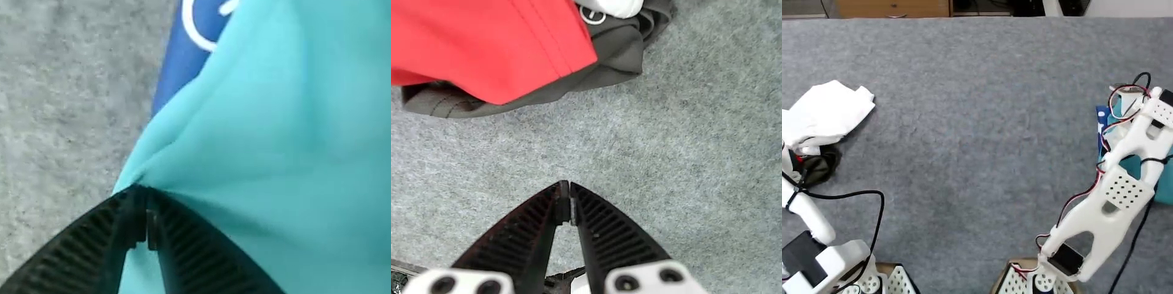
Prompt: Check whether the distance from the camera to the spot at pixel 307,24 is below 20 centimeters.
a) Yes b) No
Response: a)

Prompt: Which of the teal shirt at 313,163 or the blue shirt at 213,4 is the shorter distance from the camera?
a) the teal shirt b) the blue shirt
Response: b)

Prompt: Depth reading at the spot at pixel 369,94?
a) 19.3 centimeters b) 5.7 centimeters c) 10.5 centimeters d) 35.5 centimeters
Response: c)

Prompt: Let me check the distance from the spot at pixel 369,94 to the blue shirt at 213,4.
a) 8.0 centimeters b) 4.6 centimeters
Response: b)

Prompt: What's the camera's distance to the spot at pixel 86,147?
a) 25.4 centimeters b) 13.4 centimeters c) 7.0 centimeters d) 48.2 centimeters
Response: b)

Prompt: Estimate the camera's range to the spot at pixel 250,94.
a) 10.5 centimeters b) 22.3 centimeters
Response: a)

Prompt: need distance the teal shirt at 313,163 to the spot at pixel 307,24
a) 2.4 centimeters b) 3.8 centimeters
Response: b)

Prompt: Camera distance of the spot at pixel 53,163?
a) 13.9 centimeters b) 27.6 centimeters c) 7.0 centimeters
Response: a)

